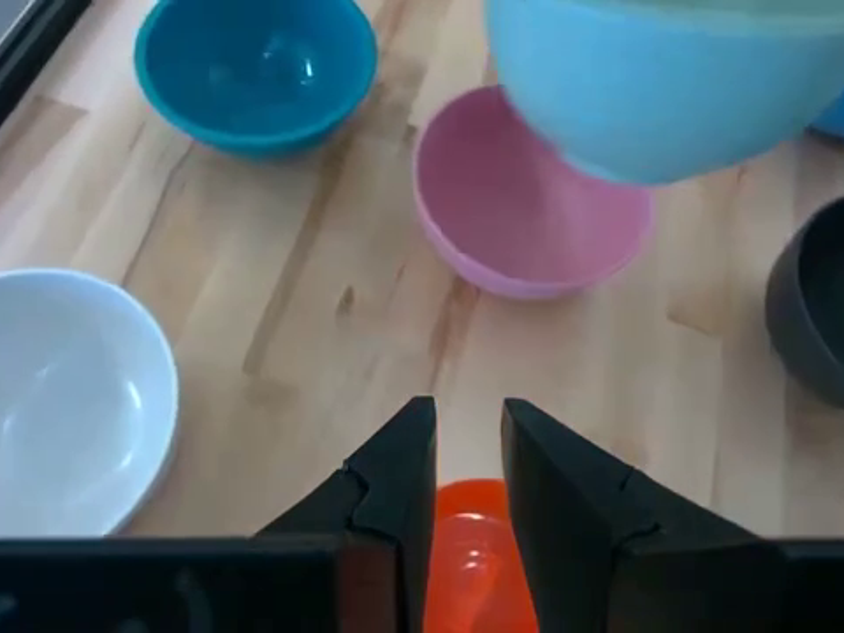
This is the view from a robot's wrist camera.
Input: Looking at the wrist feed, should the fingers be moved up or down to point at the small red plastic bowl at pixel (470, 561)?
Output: down
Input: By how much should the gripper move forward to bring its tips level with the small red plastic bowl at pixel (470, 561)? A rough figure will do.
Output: 16 cm
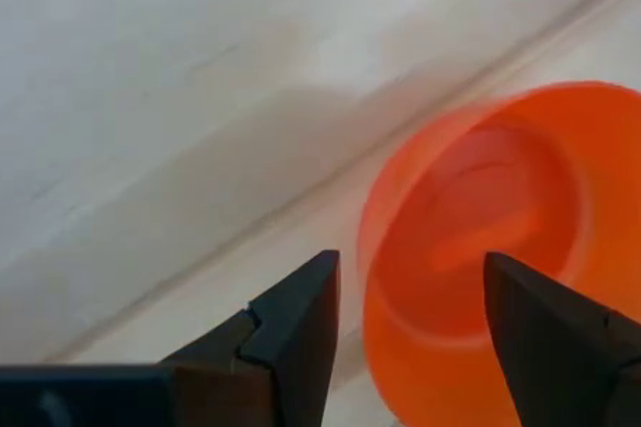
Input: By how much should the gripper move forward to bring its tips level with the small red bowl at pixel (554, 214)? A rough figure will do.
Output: 6 cm
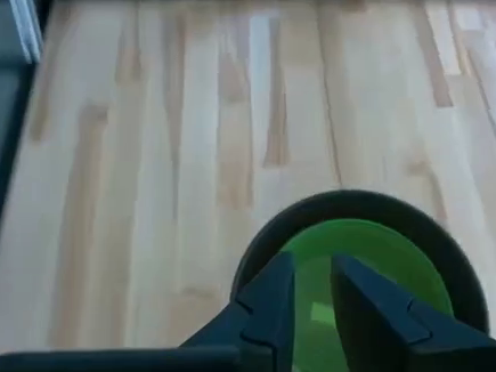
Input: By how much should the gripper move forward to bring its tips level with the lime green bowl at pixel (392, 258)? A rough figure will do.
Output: 12 cm
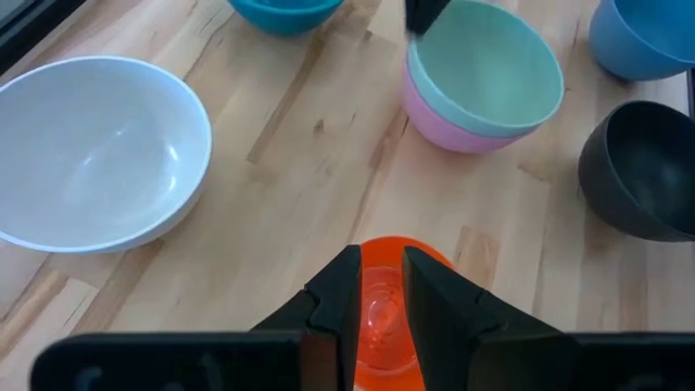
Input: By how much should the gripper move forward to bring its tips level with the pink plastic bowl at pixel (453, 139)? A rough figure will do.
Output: 22 cm
